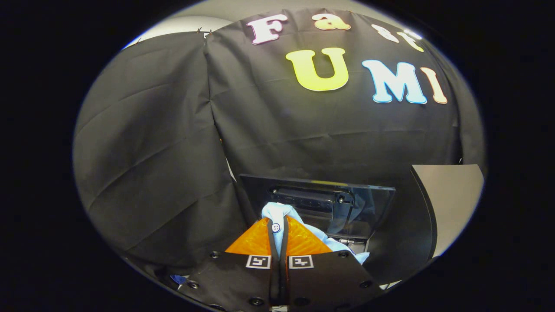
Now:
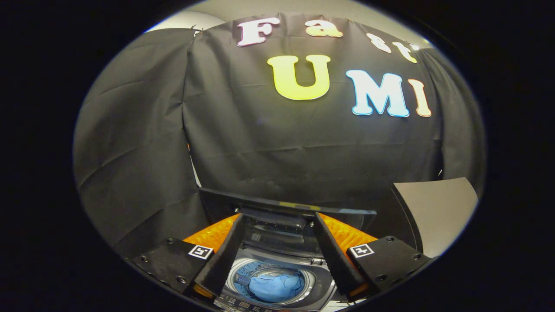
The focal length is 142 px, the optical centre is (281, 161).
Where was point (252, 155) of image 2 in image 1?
[282, 145]
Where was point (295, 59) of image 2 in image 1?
[312, 52]
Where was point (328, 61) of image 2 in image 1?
[343, 53]
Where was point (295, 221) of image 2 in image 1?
[326, 197]
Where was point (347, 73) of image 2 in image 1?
[363, 63]
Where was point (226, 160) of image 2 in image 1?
[258, 151]
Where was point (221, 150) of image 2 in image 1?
[253, 141]
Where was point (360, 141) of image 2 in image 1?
[383, 128]
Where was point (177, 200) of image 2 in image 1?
[212, 190]
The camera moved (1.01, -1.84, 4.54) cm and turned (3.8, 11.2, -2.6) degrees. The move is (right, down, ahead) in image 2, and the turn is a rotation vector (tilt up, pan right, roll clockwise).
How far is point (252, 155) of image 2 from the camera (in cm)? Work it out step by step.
Same point in image 1: (282, 145)
Lens distortion: small
With the camera's turn undone = (282, 145) rotated by (-3.8, -11.2, 2.6) degrees = (255, 154)
Disparity in x = 255 - 252 = 3 px, too small to triangulate
Depth: about 73.0 cm
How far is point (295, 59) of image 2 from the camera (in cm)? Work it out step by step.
Same point in image 1: (312, 52)
Lens distortion: too large to triangulate
Depth: about 54.9 cm
